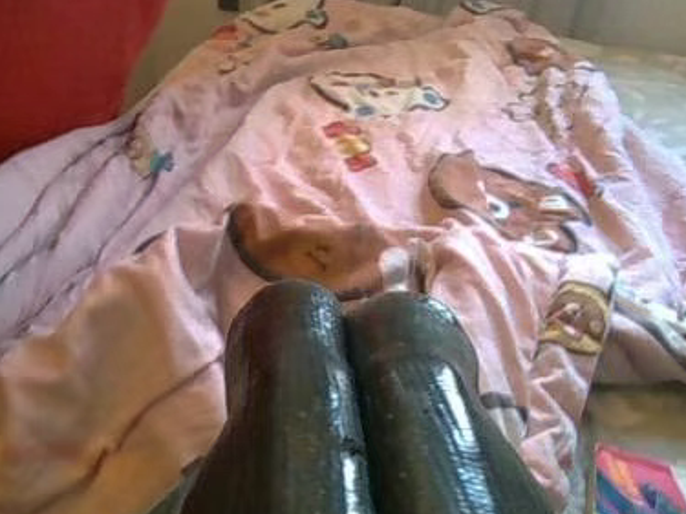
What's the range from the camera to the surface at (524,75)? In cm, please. 116.8 cm.
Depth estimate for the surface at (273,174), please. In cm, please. 80.5 cm.
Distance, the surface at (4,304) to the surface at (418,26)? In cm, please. 98.3 cm.
